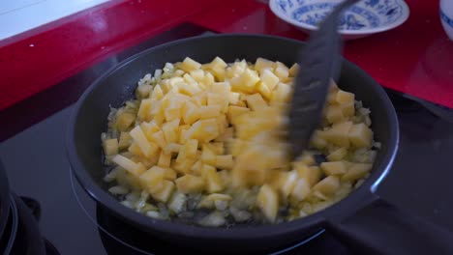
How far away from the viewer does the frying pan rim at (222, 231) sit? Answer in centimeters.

The depth is 47.4 cm.

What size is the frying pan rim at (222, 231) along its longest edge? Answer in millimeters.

239 mm or so.

